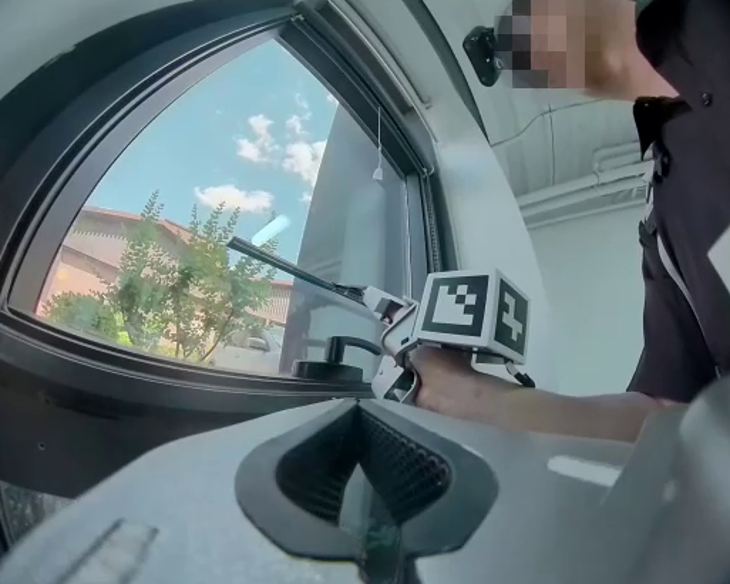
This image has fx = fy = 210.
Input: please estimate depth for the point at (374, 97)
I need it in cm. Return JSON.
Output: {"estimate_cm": 49.3}
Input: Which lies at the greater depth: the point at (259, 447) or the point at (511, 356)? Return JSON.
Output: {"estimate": "point at (511, 356)"}
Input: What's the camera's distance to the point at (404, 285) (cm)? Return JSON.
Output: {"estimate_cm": 64.5}
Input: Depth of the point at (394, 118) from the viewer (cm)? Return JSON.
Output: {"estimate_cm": 55.6}
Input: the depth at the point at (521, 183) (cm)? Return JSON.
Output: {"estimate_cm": 168.7}
